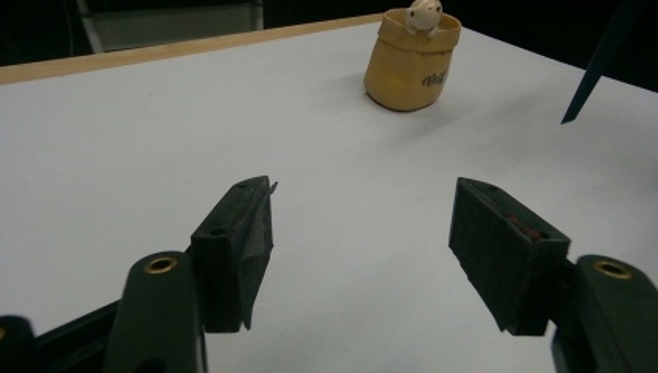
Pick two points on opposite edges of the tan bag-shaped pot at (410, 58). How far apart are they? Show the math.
Physical size ≈ 7.4 cm
Edges: (375, 48), (447, 70)
Apparent size = √((447 − 375)² + (70 − 48)²) = 75 px
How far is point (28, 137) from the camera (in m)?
0.25
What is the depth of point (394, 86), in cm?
32.1
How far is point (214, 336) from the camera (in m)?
0.16
